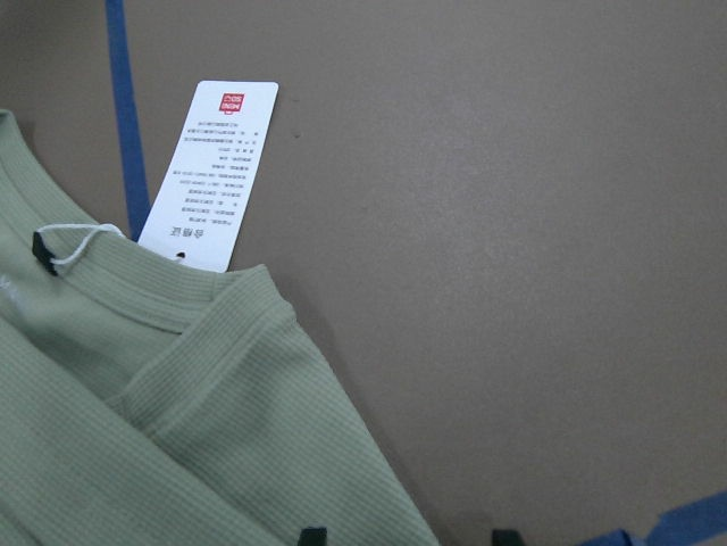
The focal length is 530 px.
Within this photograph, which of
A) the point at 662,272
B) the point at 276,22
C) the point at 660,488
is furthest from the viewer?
the point at 276,22

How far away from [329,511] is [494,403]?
2.44 inches

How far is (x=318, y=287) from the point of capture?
0.199 m

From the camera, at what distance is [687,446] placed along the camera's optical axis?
158 millimetres

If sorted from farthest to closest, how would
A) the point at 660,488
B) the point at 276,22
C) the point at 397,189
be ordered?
the point at 276,22 > the point at 397,189 > the point at 660,488

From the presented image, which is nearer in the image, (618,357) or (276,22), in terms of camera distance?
(618,357)

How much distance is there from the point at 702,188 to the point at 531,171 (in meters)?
0.063

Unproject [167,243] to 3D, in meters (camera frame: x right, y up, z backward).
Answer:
(-0.081, 0.011, -0.216)

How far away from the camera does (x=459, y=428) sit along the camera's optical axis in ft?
0.552

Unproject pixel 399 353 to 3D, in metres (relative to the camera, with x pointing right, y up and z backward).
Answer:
(0.012, -0.029, -0.183)

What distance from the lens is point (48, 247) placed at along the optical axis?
0.721 feet

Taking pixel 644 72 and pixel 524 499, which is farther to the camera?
pixel 644 72

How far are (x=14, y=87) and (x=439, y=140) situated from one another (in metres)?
0.219

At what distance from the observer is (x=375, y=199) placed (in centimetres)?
21.4

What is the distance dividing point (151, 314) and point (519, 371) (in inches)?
5.34

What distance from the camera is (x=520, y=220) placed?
0.202m

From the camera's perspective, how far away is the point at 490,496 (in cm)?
15.8

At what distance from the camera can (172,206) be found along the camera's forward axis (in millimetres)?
224

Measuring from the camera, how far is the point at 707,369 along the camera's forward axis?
16.7 centimetres

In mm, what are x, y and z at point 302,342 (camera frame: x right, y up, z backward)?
(-22, -25, -185)

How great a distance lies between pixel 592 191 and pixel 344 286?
10.3cm

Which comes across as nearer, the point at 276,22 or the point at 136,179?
the point at 136,179

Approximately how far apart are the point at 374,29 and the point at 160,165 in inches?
4.83
